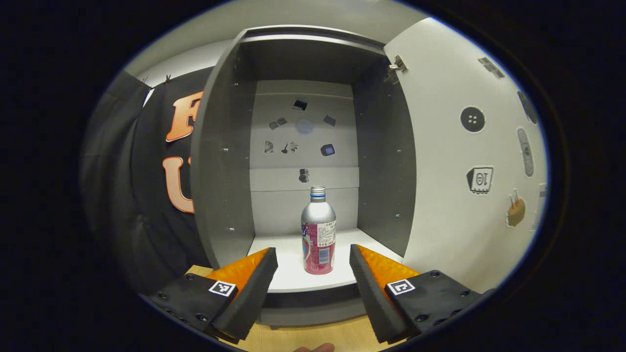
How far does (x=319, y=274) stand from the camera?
256mm

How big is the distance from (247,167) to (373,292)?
1.461 ft

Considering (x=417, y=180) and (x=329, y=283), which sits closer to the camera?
(x=329, y=283)

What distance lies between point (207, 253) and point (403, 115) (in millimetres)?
451

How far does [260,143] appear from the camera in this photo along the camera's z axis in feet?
1.514

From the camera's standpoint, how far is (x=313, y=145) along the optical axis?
0.497m

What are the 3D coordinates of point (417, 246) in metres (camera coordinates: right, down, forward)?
(0.194, 0.147, 0.228)

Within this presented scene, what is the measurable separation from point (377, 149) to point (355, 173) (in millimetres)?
143

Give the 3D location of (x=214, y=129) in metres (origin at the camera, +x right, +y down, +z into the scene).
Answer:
(-0.153, -0.085, 0.192)

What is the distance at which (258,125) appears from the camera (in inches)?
17.97

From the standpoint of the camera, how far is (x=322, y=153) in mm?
502

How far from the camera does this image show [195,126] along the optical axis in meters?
0.147

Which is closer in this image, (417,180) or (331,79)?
(417,180)

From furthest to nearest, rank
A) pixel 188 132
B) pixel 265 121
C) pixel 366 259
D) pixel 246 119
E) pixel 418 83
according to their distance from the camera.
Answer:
pixel 188 132
pixel 265 121
pixel 246 119
pixel 418 83
pixel 366 259

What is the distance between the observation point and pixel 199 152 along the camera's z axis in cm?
15.5

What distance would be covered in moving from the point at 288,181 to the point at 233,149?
21.8 centimetres

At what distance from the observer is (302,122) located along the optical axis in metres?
0.488

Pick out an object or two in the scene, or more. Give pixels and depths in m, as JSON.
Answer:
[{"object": "cabinet", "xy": [222, 161], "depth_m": 0.234}, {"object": "bottle", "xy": [319, 231], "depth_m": 0.242}]
